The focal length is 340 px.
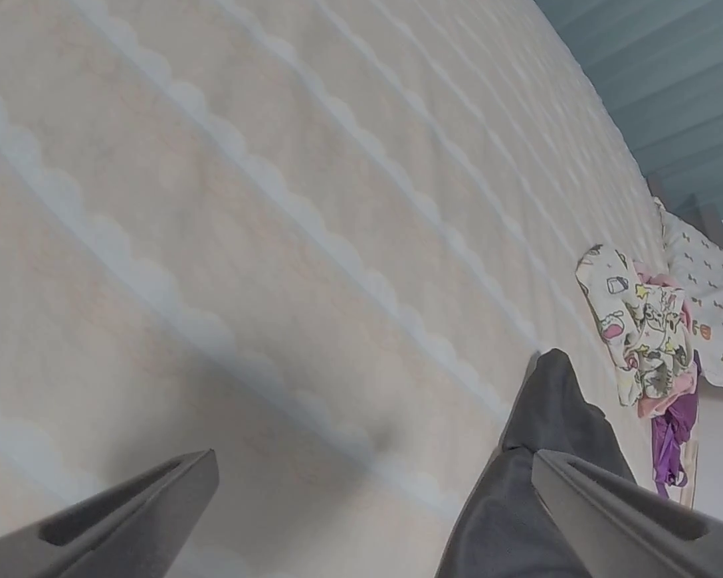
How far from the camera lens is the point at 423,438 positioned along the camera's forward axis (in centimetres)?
18.5

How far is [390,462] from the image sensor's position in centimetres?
16.9

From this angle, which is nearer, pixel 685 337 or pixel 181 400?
pixel 181 400

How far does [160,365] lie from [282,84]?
16.6 cm

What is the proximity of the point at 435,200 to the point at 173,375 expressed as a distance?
195mm

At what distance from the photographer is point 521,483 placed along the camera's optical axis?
200mm

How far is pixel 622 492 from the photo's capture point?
55 mm

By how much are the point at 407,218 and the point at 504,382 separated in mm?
139

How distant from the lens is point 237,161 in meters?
0.158

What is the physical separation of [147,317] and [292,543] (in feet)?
0.375

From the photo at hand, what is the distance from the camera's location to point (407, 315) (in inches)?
7.82

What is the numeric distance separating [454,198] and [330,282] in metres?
0.132

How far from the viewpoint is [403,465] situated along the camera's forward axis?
6.83 inches

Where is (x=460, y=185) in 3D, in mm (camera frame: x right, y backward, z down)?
(78, -261, -82)

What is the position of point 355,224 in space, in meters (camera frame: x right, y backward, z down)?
(-0.003, -0.192, -0.036)

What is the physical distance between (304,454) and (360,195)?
5.58 inches

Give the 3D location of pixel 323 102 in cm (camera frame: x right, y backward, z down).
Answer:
(-2.4, -19.8, -11.5)

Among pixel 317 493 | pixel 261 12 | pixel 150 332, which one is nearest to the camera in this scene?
pixel 150 332

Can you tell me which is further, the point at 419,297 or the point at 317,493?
the point at 419,297

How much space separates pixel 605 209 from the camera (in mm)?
521

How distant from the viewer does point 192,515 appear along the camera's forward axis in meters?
0.074

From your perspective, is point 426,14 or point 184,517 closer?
point 184,517

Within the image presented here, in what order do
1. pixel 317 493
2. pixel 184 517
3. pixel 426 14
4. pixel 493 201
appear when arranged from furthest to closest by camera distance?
pixel 426 14, pixel 493 201, pixel 317 493, pixel 184 517
